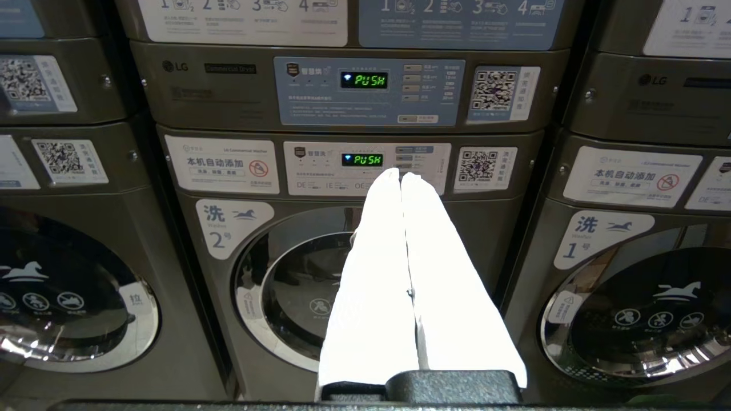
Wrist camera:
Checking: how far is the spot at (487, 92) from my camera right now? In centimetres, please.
approximately 58.6 centimetres
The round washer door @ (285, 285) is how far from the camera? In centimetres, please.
approximately 84.2 centimetres
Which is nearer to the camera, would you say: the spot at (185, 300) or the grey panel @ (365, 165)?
the grey panel @ (365, 165)
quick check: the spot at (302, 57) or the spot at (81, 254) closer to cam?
the spot at (302, 57)
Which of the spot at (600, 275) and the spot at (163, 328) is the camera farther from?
the spot at (163, 328)
